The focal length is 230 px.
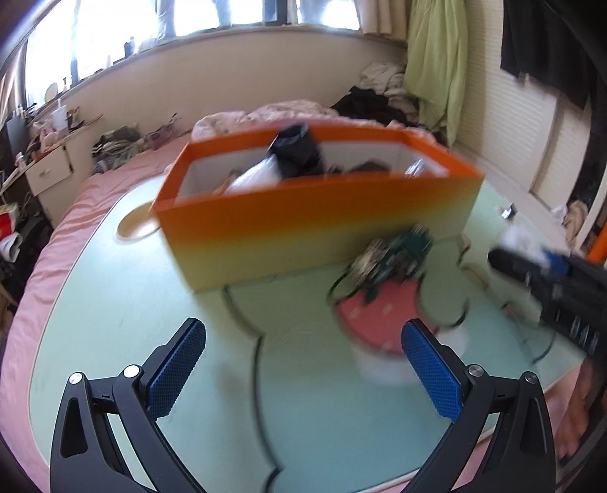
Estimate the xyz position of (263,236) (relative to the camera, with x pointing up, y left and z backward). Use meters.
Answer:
(0.011, 0.022, -0.130)

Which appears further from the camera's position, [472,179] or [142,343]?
[472,179]

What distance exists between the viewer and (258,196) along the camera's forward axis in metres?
0.112

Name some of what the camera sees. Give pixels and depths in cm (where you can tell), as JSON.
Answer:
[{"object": "box", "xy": [315, 224], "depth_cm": 13.4}, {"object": "car", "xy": [395, 254], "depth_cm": 14.2}, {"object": "white ball", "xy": [520, 239]}]

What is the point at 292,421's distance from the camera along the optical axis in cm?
9.0

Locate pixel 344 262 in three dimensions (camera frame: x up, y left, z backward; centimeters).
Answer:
(-0.6, -3.0, -16.5)

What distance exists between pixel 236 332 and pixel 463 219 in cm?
20.5

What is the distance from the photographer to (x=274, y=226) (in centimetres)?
12.7

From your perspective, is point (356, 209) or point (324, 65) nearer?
point (356, 209)

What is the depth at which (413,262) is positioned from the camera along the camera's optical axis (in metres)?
0.143

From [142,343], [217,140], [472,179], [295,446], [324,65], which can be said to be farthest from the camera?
[324,65]

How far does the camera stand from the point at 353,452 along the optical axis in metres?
0.077

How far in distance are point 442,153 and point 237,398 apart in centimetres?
25.1

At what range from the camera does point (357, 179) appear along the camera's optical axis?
11.9cm

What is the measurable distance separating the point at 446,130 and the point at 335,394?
1.197 m

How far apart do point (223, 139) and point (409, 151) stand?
196 mm

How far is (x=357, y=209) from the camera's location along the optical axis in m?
0.134

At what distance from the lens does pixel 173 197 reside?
0.135 meters
